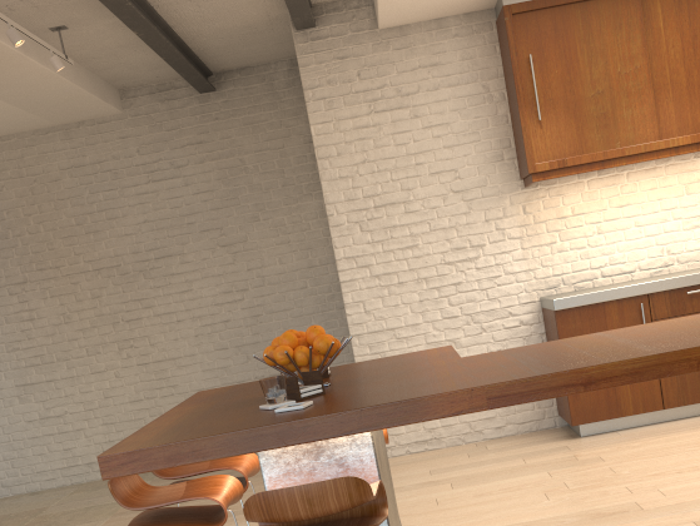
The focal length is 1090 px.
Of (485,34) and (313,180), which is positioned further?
(313,180)

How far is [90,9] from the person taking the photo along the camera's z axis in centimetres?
679

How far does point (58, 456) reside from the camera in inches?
363

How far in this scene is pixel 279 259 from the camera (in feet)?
30.0

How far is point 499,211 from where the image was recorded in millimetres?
7538

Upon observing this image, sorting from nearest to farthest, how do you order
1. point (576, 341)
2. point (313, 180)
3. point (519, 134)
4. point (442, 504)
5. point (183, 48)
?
point (576, 341) → point (442, 504) → point (519, 134) → point (183, 48) → point (313, 180)

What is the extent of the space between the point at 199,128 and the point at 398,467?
3487mm

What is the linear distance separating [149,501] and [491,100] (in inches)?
179

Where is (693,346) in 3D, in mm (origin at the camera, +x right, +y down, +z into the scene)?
(978, 232, 3084)

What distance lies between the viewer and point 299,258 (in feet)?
30.0

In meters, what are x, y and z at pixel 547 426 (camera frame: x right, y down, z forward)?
(1.38, 1.13, 7.52)

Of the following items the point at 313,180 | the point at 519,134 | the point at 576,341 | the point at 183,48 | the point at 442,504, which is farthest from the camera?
the point at 313,180

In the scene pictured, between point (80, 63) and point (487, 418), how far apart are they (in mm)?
3735

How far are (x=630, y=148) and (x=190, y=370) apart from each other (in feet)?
13.4

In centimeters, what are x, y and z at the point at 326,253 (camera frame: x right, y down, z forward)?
(-19, -6, 914)

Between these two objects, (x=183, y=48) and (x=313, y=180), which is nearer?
(x=183, y=48)

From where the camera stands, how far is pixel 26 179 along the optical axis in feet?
30.3

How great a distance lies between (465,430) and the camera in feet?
24.7

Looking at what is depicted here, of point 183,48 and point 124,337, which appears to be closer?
point 183,48

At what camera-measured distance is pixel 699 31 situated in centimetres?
712

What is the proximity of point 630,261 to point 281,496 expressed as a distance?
16.7 feet

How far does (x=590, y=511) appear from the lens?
5013 millimetres

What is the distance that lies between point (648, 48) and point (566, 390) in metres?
4.56
